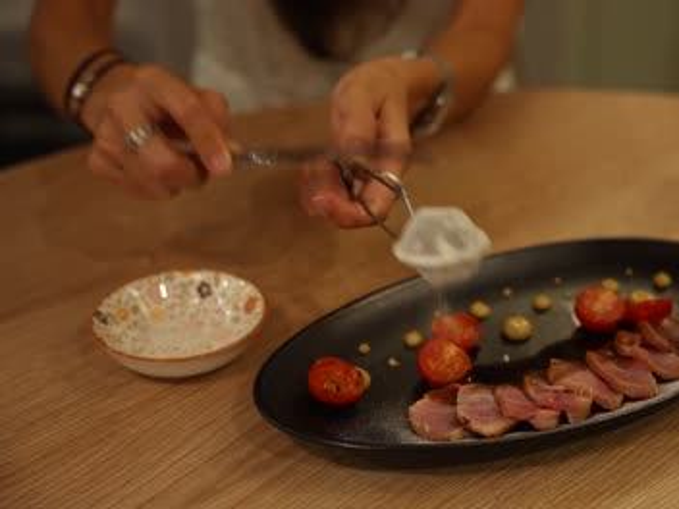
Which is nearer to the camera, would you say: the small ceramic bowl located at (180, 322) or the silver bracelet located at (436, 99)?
The small ceramic bowl is closest.

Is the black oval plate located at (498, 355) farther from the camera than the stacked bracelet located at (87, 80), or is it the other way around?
That's the stacked bracelet.

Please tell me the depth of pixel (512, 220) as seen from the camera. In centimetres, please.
Somewhere near 96.8 centimetres.

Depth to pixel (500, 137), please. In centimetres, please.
Roughly 109.1 centimetres from the viewpoint.

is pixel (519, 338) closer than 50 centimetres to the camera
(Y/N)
N

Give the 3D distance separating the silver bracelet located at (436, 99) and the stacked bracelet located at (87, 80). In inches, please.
Around 8.9 inches.

